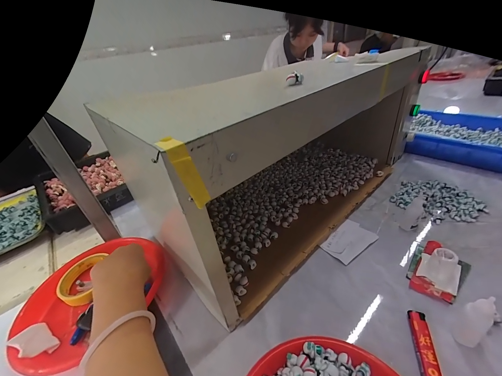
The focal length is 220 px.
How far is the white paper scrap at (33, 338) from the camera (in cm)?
30.7
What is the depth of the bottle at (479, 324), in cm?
24.5
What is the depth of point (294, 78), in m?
0.294
